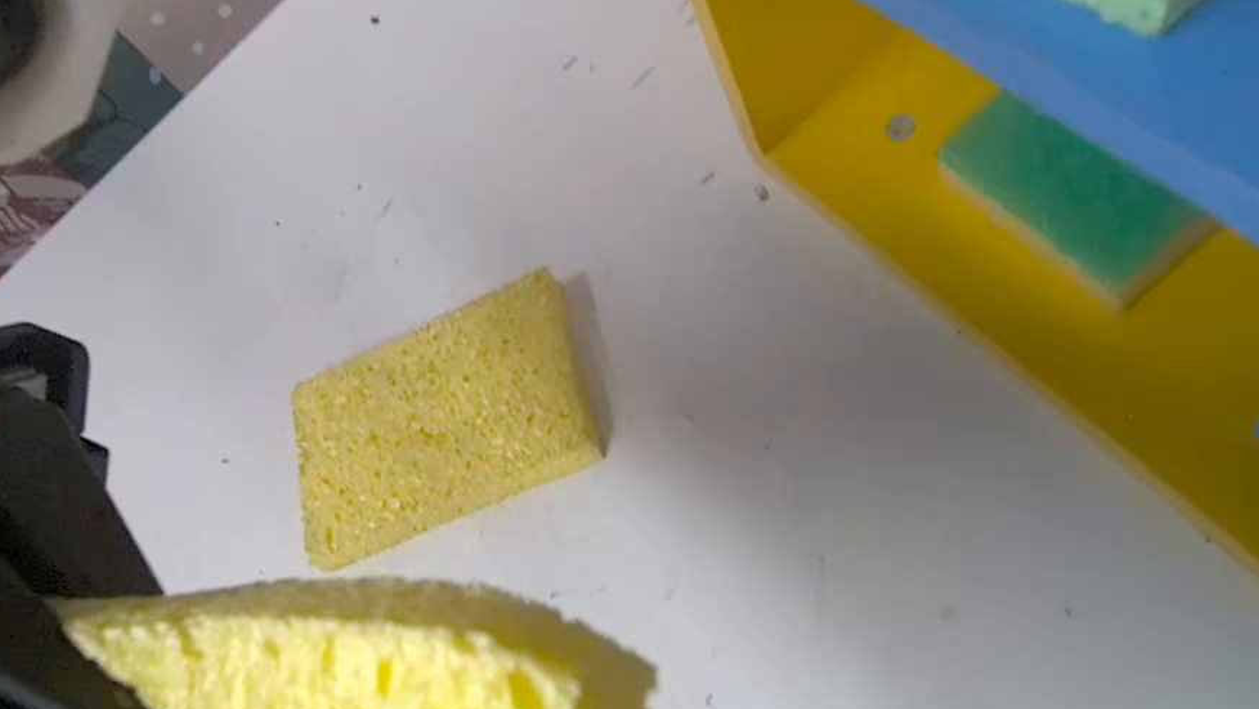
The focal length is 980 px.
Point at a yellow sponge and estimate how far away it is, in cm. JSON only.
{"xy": [438, 425], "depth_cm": 37.6}
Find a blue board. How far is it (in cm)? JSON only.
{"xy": [1220, 106], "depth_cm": 16.8}
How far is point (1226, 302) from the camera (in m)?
0.28
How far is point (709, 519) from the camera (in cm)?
32.8
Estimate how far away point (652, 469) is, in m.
0.35
